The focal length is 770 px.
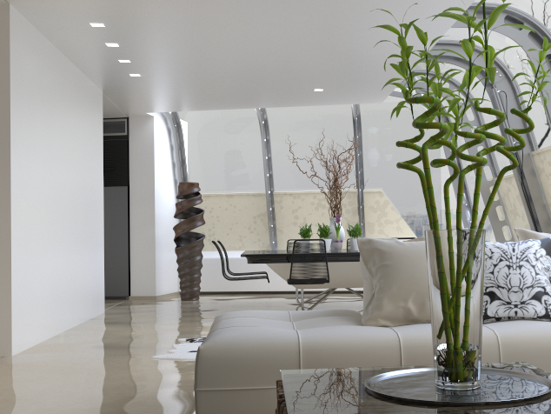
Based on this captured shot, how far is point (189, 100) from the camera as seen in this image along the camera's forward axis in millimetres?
11053

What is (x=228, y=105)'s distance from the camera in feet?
37.7

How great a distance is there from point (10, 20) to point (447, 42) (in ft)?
16.2

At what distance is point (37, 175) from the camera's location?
731 centimetres

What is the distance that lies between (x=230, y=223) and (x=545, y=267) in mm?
9831

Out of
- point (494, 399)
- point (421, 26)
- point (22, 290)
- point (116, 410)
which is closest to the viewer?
point (494, 399)

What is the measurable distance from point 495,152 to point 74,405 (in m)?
7.67

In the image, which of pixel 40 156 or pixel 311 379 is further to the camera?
pixel 40 156

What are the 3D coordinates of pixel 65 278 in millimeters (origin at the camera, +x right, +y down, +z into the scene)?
(-2192, 754, 8267)

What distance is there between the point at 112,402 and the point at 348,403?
2.53 meters

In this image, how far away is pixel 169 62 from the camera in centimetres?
870

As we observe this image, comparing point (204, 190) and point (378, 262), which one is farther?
point (204, 190)

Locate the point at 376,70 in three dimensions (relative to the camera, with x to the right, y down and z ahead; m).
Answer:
(1.21, -1.62, 9.13)

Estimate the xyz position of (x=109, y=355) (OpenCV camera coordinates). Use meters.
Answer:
(-1.35, 1.20, 6.36)

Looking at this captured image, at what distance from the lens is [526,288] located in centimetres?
379

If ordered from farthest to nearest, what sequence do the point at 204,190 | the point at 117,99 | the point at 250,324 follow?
the point at 204,190 > the point at 117,99 > the point at 250,324

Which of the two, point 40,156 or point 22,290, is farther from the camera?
point 40,156

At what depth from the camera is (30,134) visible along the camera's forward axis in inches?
280

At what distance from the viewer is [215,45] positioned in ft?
26.1

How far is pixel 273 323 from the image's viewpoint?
13.2 feet

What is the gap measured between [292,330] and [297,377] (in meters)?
1.00

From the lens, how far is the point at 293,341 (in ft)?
11.4

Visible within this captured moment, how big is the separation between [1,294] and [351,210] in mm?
7398
